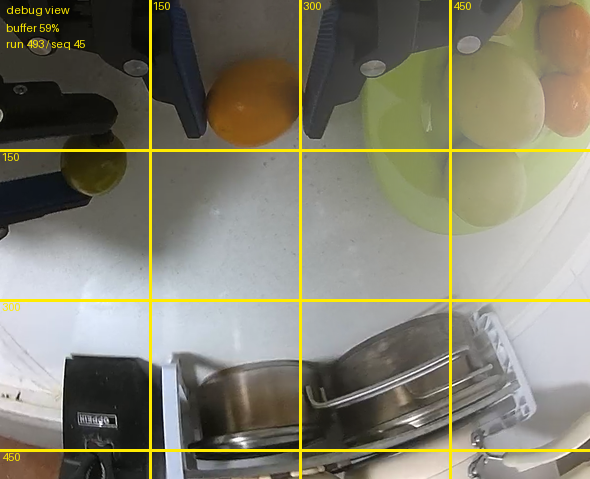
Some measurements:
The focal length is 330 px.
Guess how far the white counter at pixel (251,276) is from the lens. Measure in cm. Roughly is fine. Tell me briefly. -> I'd estimate 22 centimeters.
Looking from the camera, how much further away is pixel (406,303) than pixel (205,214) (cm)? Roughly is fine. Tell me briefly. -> Around 14 centimeters deeper.
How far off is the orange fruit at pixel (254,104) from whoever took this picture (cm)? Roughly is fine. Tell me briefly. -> Approximately 10 centimeters.
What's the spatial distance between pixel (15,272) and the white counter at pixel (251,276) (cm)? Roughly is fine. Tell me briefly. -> ~18 centimeters
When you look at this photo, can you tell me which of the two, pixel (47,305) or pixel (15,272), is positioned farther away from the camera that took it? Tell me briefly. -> Pixel (47,305) is further away.
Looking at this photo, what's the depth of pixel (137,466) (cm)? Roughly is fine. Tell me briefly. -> Maybe 22 centimeters.
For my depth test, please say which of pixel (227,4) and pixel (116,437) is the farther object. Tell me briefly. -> That's pixel (116,437).
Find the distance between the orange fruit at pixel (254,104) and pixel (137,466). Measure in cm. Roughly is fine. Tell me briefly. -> Looks like 31 centimeters.
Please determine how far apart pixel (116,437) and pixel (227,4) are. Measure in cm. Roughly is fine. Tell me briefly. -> Best guess: 34 centimeters.
